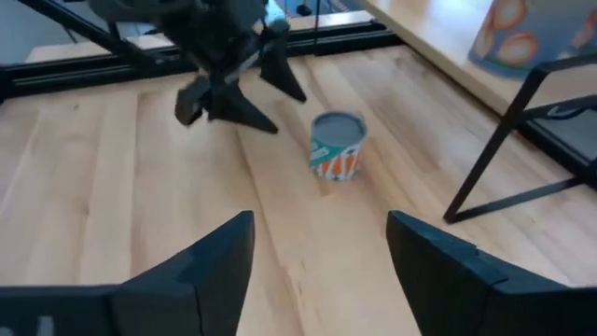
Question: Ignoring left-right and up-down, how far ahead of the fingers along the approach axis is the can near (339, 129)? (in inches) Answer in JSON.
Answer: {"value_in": 10.0}

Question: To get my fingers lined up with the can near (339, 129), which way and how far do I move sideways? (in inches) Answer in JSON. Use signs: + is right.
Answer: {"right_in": 1.5}

